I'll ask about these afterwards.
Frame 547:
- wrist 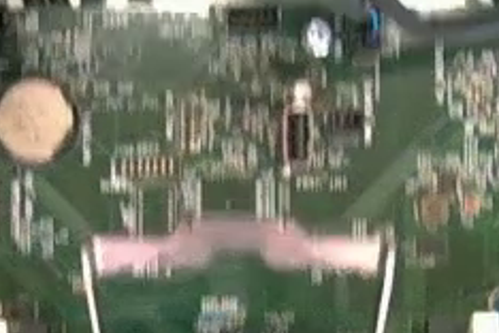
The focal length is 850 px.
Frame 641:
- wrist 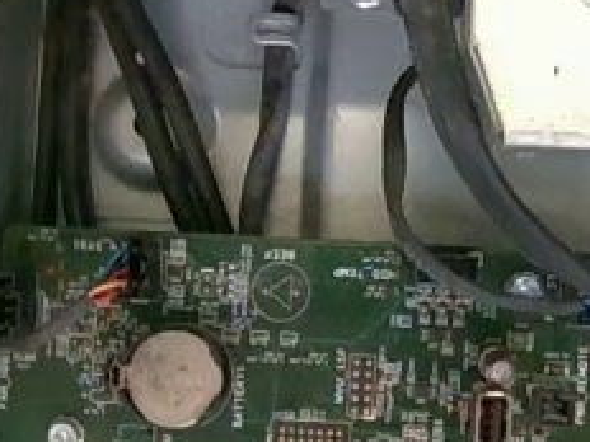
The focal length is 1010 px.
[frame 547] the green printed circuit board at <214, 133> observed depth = 214 mm.
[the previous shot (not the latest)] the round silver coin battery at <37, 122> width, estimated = 21 mm.
